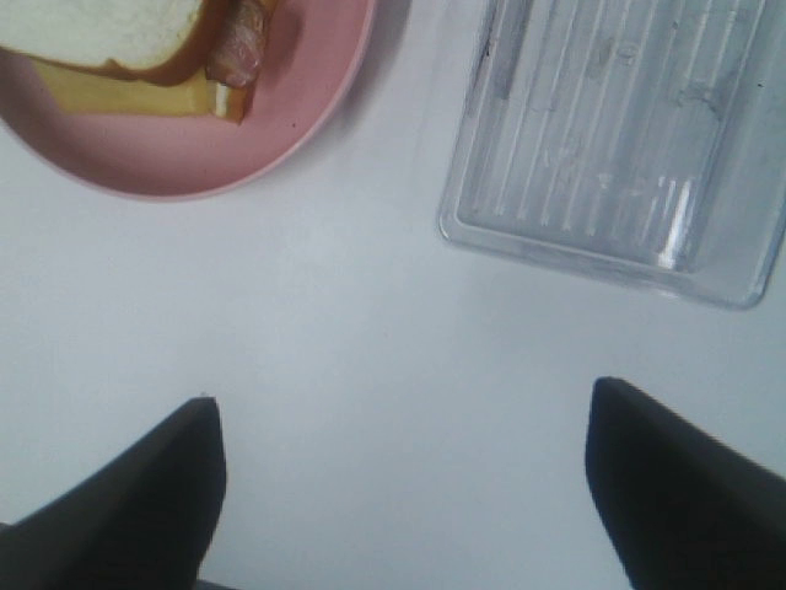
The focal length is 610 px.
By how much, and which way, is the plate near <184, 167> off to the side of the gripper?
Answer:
Left 0.10 m.
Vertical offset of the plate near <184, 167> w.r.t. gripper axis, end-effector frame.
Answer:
Up 0.01 m.
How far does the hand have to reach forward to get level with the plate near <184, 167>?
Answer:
About 0.21 m.
